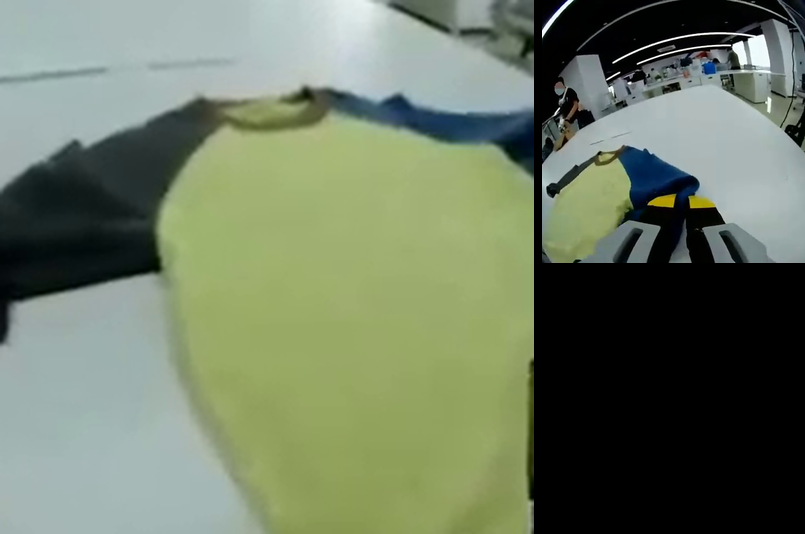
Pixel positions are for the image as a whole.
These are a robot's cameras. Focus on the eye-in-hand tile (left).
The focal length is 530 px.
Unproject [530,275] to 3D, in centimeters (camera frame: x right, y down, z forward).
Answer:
(18.1, 1.4, 33.7)

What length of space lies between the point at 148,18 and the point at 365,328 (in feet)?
1.898

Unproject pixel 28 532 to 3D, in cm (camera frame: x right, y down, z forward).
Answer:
(-8.9, 11.0, 17.4)

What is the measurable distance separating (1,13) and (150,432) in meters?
0.661

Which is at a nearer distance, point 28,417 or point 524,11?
point 28,417

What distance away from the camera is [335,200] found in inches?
14.85

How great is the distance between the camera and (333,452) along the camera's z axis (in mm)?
227

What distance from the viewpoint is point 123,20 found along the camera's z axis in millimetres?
644

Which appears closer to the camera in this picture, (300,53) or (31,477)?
(31,477)

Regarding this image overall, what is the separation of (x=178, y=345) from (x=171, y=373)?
18 millimetres

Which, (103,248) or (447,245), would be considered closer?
(103,248)

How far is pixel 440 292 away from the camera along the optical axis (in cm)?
31.5

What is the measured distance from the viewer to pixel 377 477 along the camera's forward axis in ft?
0.716

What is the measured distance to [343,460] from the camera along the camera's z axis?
0.734 feet

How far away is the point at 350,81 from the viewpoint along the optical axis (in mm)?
578

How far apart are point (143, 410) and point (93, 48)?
468 mm

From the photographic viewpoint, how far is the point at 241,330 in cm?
27.4

